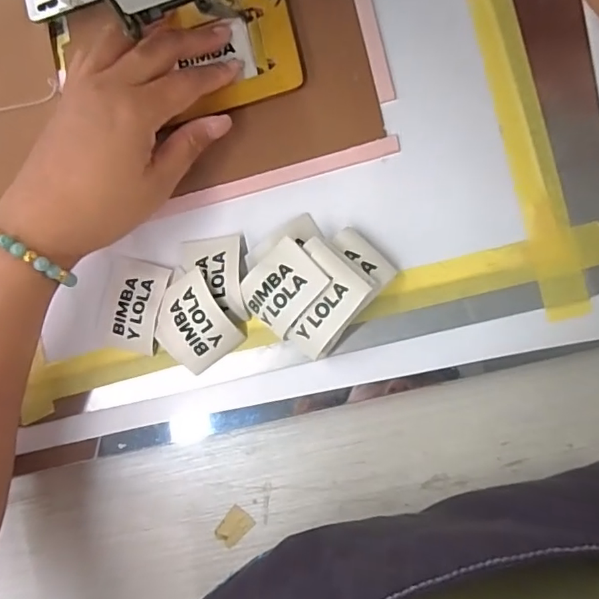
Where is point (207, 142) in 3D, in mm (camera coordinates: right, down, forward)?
(-55, -94, 308)

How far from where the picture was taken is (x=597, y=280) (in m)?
0.29

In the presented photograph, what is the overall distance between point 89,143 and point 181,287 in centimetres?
9.5

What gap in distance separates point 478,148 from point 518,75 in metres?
0.05

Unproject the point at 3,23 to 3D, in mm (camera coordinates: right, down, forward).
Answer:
(-207, -194, 361)

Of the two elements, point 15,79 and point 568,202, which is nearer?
point 568,202

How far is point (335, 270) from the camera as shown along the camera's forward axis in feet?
0.94

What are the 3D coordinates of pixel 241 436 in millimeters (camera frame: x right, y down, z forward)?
(-38, 90, 337)

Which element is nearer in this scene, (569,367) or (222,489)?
(569,367)

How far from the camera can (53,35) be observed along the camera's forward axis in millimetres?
346

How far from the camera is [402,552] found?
218mm

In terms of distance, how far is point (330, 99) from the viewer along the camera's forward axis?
31.7 cm

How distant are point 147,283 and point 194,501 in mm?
147

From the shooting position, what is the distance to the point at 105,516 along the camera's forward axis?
1.151 ft

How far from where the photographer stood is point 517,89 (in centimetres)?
29.8

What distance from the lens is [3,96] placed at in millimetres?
367

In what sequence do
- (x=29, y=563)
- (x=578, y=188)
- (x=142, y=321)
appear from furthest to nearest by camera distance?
(x=29, y=563), (x=142, y=321), (x=578, y=188)

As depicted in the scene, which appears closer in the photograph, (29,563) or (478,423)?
(478,423)

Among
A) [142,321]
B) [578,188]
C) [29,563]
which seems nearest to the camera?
[578,188]

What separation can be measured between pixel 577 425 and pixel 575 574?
0.13 metres

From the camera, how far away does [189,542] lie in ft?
1.11

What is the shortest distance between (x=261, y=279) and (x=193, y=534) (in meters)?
0.18

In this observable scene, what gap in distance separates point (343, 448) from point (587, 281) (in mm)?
174
